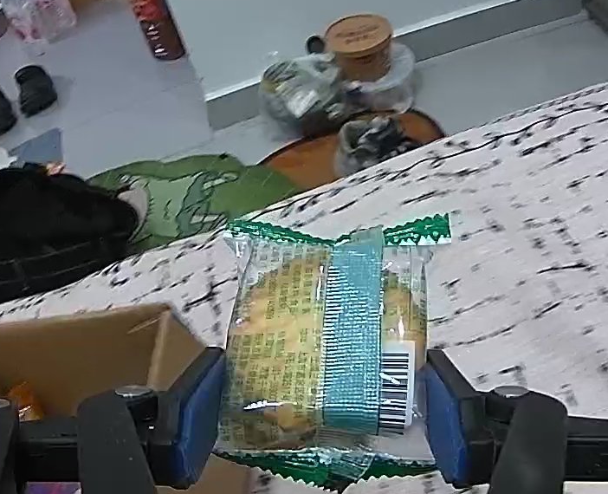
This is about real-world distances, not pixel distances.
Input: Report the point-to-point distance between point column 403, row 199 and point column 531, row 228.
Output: About 3.3 inches
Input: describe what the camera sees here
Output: A gripper holds a clear, green-edged food packet with a barcode over a white and black patterned cloth, with an open carton at lower left and assorted items on the floor behind.
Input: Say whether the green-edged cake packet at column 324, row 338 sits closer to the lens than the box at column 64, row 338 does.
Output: Yes
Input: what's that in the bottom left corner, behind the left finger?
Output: It's an open brown cardboard box.
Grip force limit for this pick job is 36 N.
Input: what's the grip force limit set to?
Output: 36 N
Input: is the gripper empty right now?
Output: No, it's holding something.
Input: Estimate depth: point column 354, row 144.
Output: About 43.5 inches
